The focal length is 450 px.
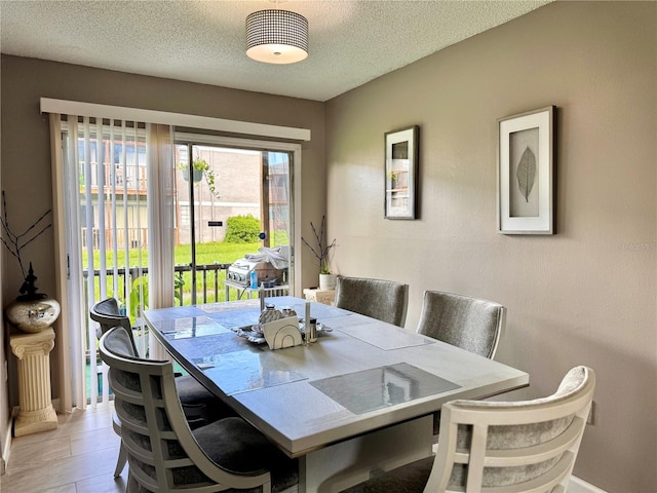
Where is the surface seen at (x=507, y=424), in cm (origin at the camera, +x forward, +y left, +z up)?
(102, -41, -40)

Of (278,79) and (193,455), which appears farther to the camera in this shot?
(278,79)

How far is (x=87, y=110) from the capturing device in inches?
125

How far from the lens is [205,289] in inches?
155

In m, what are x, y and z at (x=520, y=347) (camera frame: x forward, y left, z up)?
(2.54, -1.09, -0.57)

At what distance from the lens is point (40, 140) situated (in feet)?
10.3

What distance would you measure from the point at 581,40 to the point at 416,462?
209cm

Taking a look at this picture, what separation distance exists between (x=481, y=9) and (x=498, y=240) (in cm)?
126

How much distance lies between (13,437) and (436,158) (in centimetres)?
324

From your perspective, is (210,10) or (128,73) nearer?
(210,10)

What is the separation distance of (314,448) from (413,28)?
2354mm

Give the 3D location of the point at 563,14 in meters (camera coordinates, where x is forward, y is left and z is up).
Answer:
(2.27, -1.19, 1.17)

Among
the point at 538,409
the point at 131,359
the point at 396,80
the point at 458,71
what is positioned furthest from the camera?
the point at 396,80

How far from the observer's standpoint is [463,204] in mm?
2865

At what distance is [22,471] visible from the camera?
2416mm

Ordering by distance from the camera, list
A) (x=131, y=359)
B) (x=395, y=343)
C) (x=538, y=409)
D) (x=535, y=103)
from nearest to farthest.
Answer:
(x=538, y=409)
(x=131, y=359)
(x=395, y=343)
(x=535, y=103)

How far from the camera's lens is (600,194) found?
214 cm

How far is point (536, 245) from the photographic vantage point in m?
2.43

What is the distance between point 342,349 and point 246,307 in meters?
1.04

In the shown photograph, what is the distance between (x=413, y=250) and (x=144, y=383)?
7.67ft

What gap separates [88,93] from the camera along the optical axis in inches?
128

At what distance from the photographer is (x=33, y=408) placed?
289cm

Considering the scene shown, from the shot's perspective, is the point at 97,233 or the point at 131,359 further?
the point at 97,233
